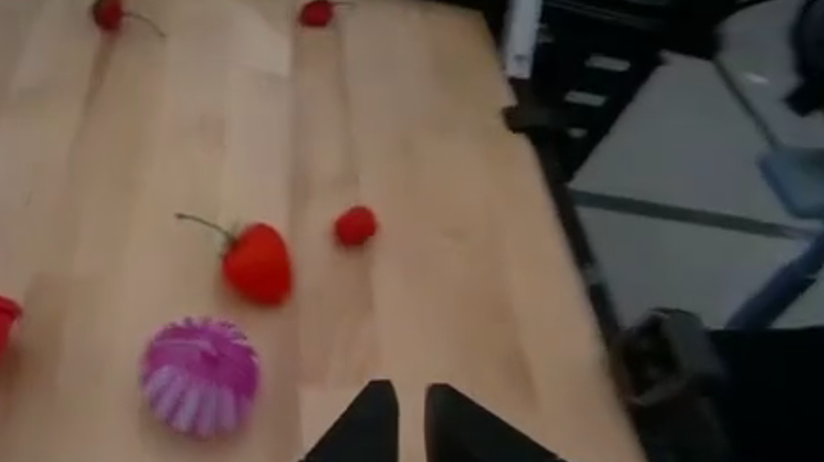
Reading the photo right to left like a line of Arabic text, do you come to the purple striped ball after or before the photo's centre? After
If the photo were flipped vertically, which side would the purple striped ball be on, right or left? Left
